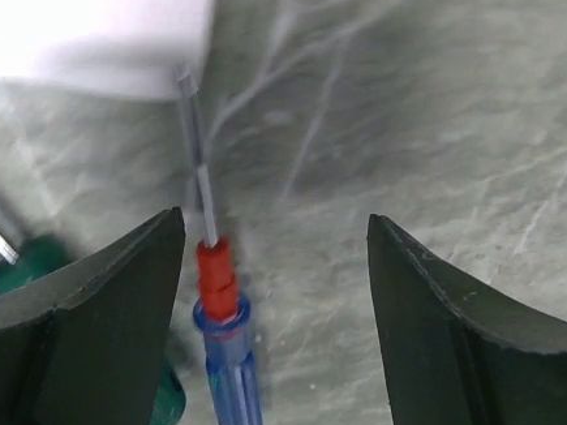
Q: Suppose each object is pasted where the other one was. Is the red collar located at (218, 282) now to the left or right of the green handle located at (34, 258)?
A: left
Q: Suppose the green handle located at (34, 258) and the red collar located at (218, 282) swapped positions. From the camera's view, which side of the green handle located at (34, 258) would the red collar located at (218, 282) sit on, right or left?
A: left
